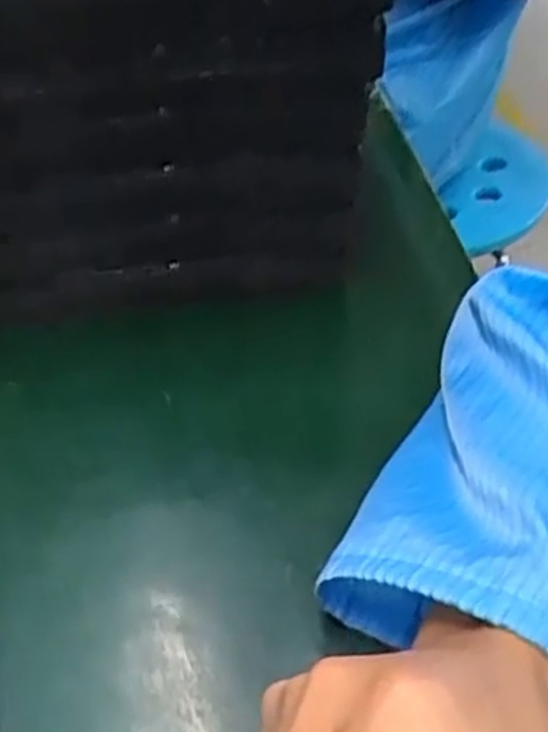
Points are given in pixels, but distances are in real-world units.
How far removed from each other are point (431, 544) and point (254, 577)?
0.09m

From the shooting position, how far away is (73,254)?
45.4 centimetres

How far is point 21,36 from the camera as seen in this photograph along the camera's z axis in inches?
14.84

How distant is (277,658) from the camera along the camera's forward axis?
1.054 feet

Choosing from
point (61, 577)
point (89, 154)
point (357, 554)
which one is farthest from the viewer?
point (89, 154)

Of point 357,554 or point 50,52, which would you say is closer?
point 357,554

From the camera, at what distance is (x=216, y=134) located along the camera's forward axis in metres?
0.42

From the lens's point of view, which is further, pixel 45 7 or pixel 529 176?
pixel 529 176

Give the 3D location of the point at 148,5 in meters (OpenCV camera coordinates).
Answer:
(-0.055, -0.148, 0.382)

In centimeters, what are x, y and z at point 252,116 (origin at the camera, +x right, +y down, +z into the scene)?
(-1.1, -11.3, 41.7)

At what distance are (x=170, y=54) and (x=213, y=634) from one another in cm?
25.4

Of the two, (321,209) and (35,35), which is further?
(321,209)

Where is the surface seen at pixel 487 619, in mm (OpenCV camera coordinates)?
(71, 84, 265)

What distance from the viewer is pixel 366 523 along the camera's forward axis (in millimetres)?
329

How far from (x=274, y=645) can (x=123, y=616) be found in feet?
0.22

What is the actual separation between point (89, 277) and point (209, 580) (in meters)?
0.19

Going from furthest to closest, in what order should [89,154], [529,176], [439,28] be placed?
1. [529,176]
2. [439,28]
3. [89,154]

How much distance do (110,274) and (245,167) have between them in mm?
94

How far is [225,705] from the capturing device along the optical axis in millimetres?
307

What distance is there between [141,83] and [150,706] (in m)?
0.28

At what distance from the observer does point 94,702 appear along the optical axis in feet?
1.02

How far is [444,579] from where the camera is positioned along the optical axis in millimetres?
283

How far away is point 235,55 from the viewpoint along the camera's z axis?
399 mm
